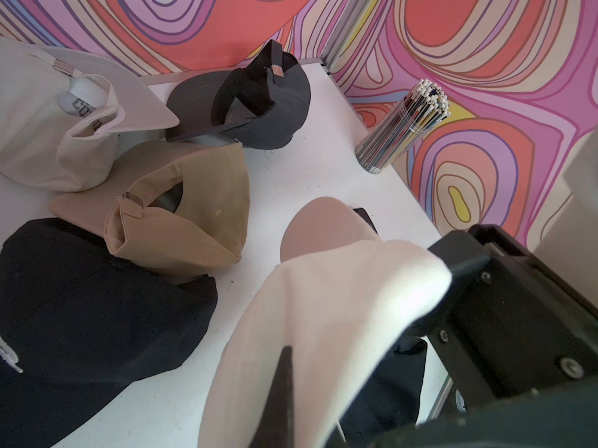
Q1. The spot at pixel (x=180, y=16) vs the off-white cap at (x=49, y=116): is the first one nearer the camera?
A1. No

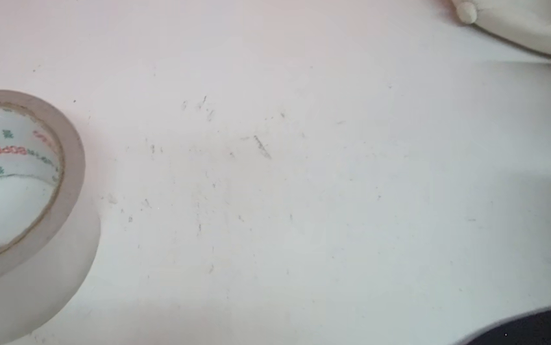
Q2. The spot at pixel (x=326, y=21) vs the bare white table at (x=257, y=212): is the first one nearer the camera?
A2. No

